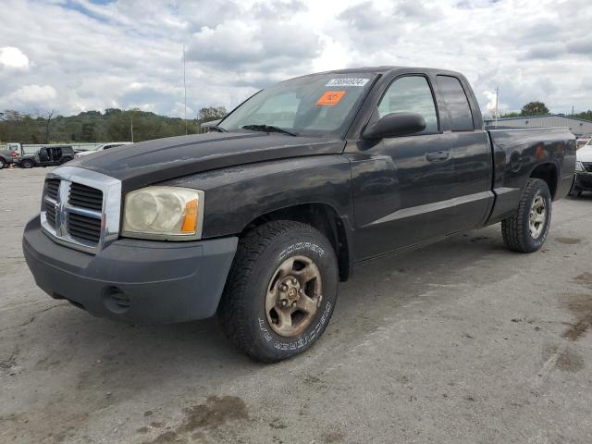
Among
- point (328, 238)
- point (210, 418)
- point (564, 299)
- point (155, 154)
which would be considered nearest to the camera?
point (210, 418)

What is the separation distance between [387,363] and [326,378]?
394 mm

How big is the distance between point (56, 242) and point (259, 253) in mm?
1186

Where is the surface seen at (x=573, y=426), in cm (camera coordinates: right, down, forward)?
(127, 94, 223)

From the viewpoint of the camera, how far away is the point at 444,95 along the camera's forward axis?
4117mm

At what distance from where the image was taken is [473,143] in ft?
13.6

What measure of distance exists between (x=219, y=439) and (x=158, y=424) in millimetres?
329

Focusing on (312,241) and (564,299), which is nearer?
(312,241)

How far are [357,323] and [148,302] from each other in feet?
5.25

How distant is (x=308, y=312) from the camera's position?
2.94m

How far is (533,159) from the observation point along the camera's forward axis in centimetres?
493

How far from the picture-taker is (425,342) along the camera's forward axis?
3.10m

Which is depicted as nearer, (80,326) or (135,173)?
(135,173)

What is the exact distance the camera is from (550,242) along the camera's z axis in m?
5.86

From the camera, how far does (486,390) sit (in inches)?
99.7

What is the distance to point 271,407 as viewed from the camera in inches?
94.8

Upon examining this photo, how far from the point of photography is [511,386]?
2.57 metres

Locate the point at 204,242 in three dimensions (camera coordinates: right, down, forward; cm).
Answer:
(-46, 10, 244)

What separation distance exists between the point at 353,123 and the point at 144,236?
1.59 m

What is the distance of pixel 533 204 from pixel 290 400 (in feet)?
12.4

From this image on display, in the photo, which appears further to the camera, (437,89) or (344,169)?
(437,89)

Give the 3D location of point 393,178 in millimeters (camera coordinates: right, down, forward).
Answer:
(677, -305, 3377)

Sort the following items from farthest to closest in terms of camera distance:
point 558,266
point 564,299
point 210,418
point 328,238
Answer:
point 558,266
point 564,299
point 328,238
point 210,418
